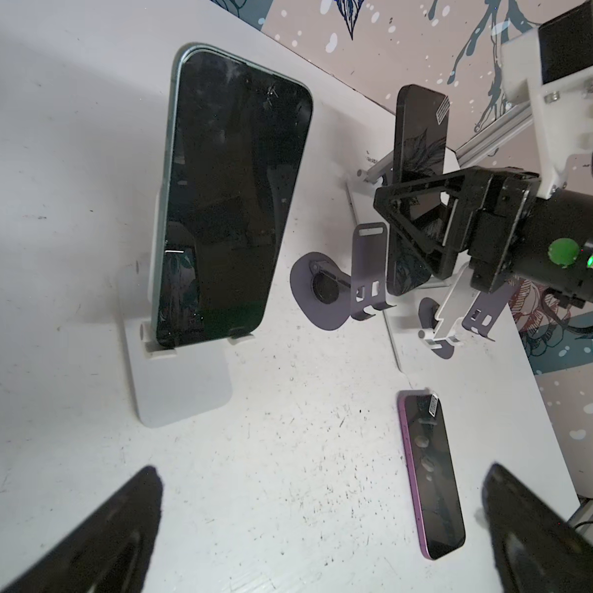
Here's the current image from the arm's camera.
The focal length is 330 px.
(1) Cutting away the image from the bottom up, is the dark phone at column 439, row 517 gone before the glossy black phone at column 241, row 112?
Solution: yes
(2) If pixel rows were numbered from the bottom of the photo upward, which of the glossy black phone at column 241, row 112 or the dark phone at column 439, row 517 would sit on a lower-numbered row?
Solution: the dark phone
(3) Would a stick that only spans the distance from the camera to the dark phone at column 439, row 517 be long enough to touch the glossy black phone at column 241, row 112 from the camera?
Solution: yes
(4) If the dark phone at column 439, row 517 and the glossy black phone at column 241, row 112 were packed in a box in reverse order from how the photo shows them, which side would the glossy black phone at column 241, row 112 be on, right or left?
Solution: right
